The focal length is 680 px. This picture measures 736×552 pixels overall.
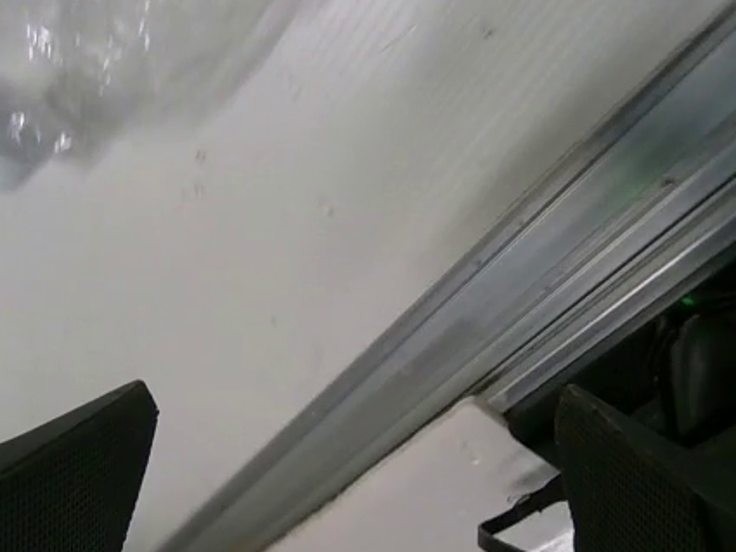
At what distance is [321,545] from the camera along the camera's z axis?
0.394m

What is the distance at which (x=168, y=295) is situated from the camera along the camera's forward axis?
1.050ft

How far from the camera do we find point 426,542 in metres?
0.371

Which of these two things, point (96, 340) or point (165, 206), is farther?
point (96, 340)

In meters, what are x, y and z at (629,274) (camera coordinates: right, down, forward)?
(0.101, -0.001, 0.260)

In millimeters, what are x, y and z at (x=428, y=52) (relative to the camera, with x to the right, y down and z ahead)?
(21, -75, 233)

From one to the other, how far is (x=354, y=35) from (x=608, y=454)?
173 mm

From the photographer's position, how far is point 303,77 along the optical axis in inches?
9.75

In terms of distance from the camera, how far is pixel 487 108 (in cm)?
23.9

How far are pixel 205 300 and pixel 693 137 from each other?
0.213 metres

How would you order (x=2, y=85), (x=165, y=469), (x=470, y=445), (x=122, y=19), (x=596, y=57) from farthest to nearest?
(x=165, y=469) > (x=470, y=445) > (x=2, y=85) > (x=122, y=19) > (x=596, y=57)

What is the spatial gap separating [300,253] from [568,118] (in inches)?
4.75

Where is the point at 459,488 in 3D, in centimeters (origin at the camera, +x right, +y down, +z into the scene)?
(4.7, 10.9, 34.1)

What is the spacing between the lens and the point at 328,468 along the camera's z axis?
0.362m

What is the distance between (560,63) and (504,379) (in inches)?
5.47

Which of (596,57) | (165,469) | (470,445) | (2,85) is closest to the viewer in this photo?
(596,57)

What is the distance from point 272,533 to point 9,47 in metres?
0.294

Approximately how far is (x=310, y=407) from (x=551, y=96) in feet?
0.624

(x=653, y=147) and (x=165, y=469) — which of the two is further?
(x=165, y=469)

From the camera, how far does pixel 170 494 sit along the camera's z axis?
407 millimetres

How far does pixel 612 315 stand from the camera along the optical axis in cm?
27.1

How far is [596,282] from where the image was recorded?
0.872 feet

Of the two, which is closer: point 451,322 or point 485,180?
point 485,180
